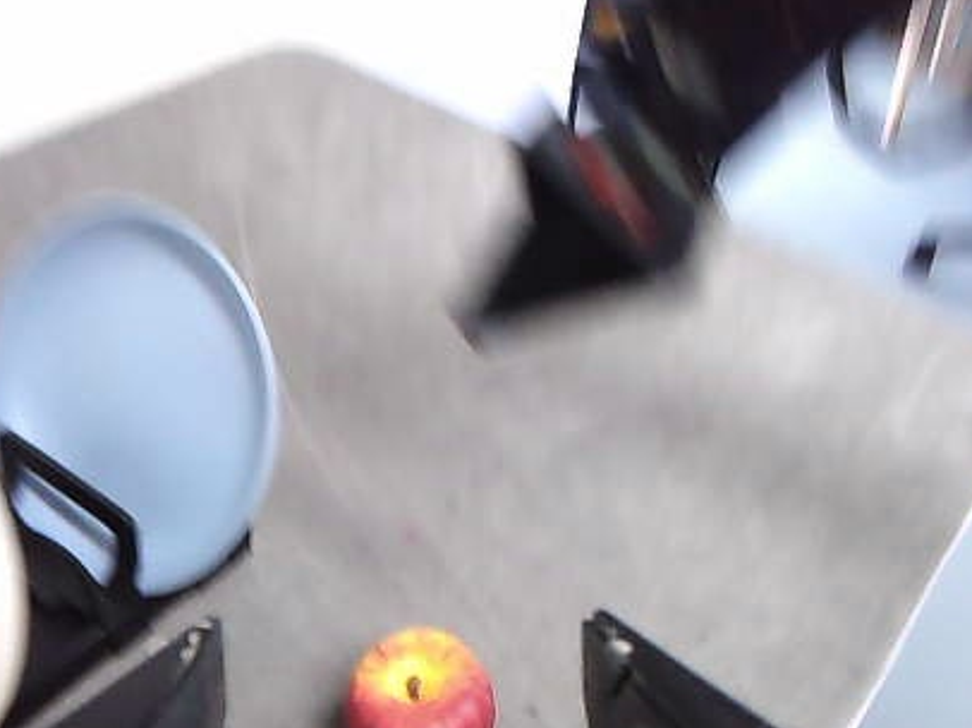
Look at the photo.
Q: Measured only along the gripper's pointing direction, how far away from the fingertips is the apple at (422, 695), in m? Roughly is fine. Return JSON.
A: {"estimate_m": 0.32}
